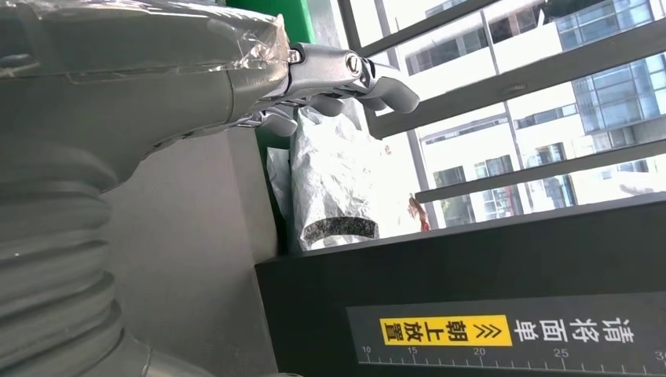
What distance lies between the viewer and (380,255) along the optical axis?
0.28 metres

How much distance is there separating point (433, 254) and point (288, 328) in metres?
0.17

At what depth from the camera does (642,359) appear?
199 mm

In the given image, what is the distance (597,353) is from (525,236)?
82 millimetres

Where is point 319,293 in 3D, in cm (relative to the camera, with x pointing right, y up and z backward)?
(-1.4, -9.5, -31.0)

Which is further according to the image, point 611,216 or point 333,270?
point 333,270

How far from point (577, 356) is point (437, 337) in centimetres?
8.8

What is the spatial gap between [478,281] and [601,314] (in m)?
0.07

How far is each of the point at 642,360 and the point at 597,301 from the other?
1.51 inches

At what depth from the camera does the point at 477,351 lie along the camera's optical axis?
24.4 centimetres

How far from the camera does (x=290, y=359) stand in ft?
1.09

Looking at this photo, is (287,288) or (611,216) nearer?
(611,216)

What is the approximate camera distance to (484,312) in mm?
240

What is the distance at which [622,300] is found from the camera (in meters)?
0.20

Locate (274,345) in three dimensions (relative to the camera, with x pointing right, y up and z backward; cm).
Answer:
(-6.1, -15.8, -34.2)

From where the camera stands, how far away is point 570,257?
0.697 feet

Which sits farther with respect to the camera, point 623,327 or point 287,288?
point 287,288

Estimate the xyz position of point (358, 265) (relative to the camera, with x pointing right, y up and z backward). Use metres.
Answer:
(0.021, -0.064, -0.289)

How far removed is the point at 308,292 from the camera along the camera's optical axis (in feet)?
1.04

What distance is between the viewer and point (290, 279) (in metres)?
0.33

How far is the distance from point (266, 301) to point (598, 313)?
272 millimetres
